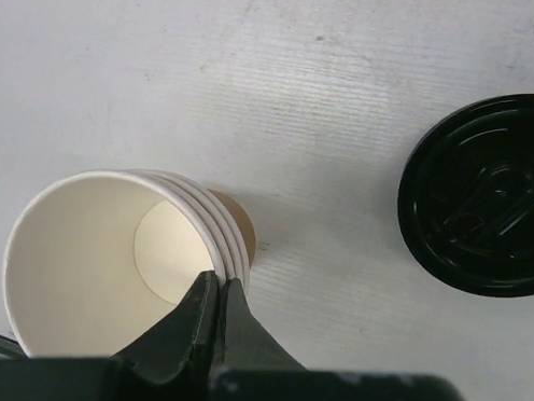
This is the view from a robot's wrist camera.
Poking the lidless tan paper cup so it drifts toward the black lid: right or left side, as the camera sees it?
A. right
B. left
B
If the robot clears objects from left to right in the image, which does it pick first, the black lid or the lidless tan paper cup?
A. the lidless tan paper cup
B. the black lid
A
